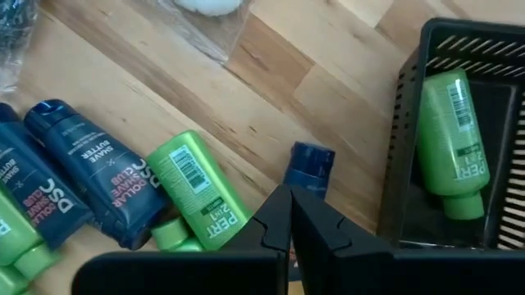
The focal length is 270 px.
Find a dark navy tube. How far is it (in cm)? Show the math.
Position in the image: (110, 171)
Opposite edges: (55, 99), (149, 237)
Apparent size = sqrt((149 - 55)^2 + (237 - 99)^2) = 167 px
Actual size ≈ 11.2 cm
Depth = focal length * actual size / apparent size = 270 * 11.2 / 167 = 18.1 cm
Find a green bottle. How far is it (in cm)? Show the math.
Position in the image: (451, 152)
Opposite edges: (433, 76), (466, 219)
Apparent size = sqrt((466 - 433)^2 + (219 - 76)^2) = 147 px
Actual size ≈ 9.7 cm
Depth = focal length * actual size / apparent size = 270 * 9.7 / 147 = 17.8 cm
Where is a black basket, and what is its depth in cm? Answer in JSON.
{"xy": [480, 47], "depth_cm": 15.4}
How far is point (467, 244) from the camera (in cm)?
19.9
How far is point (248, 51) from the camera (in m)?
0.192
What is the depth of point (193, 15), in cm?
19.0
